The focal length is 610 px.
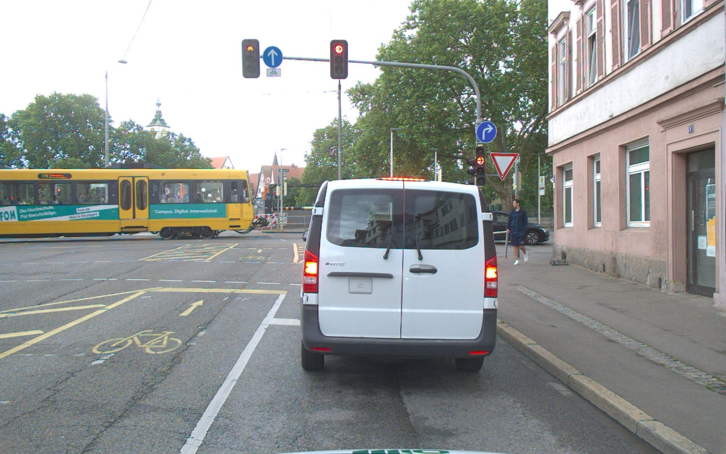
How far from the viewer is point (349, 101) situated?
4526 cm

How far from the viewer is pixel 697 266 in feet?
36.6

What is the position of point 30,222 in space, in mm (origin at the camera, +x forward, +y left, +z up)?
(29576, 16384, 46)

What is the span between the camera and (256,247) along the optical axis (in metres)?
24.5

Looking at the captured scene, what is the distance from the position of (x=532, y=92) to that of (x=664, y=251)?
3436 cm

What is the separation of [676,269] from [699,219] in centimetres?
104

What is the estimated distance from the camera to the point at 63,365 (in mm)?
6254

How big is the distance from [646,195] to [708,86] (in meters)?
3.39

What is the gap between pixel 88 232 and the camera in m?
30.2

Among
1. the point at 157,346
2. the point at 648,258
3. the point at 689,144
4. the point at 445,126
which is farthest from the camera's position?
the point at 445,126

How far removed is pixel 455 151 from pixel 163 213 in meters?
25.5

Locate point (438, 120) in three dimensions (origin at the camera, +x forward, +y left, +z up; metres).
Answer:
(41.59, -4.73, 6.69)

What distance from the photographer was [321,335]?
543 centimetres

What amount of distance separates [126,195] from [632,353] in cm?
2822

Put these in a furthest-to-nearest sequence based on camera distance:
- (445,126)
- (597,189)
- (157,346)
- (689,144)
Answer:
(445,126) → (597,189) → (689,144) → (157,346)

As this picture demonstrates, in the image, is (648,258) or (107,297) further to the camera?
(648,258)

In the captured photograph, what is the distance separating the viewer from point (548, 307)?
10.1 metres

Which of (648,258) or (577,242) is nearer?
(648,258)

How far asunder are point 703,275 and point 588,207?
5396 mm

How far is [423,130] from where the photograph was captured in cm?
4202

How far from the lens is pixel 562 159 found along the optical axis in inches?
732

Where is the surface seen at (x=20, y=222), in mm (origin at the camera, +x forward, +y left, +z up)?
(29473, 16813, 54)

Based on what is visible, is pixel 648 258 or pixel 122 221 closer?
pixel 648 258
